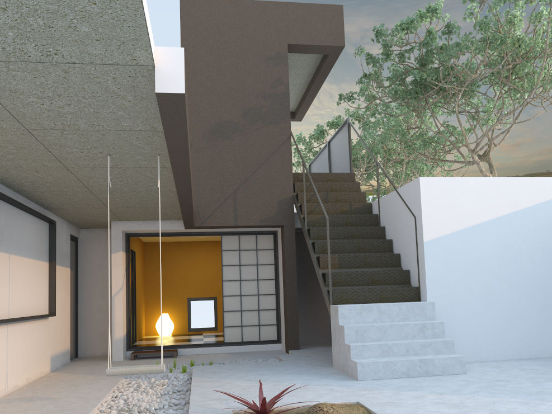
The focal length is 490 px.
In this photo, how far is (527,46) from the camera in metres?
7.51

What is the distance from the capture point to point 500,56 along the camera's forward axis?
8.14 meters

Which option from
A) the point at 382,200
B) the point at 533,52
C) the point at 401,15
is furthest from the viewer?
the point at 401,15

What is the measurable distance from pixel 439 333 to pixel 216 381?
8.24 feet

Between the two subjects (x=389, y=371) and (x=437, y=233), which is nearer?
(x=389, y=371)

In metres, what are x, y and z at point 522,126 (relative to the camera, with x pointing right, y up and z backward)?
(9.30, 3.01, -19.08)

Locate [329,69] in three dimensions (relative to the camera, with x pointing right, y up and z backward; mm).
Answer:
(985, 2546, -9441)

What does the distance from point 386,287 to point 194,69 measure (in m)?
4.62

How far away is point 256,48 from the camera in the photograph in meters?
8.36

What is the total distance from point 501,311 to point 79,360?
20.5 ft

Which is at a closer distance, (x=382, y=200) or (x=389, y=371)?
(x=389, y=371)

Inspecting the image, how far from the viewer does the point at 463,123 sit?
784 inches

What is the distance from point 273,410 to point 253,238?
4.95 meters

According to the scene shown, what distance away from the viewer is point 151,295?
10725 millimetres

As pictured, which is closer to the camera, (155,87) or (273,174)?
(155,87)

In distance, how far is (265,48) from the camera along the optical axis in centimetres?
839

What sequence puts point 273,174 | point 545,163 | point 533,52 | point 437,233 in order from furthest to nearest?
1. point 545,163
2. point 533,52
3. point 273,174
4. point 437,233

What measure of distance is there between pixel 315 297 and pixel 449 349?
3238mm

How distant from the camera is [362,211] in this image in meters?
7.65

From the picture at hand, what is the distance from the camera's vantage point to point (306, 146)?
15.0 metres

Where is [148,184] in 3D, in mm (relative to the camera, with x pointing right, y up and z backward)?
(-1390, 244, -5413)

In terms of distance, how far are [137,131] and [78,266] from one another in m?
5.44

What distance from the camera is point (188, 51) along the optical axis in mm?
8179
